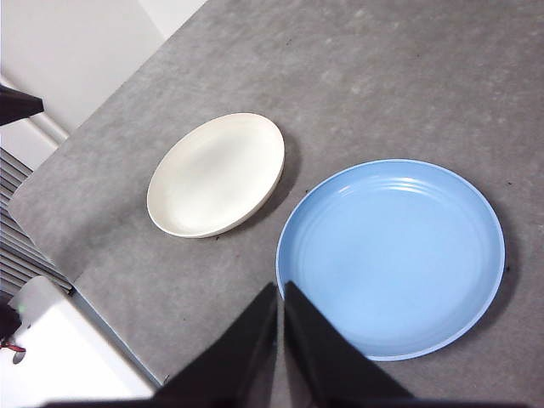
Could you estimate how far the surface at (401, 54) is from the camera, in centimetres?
51.7
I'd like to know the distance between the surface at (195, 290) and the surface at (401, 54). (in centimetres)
40.3
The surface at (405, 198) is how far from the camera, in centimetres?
38.3
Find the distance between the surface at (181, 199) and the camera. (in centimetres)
51.8
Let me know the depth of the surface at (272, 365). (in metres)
0.107
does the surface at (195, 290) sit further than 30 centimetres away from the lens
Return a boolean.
True
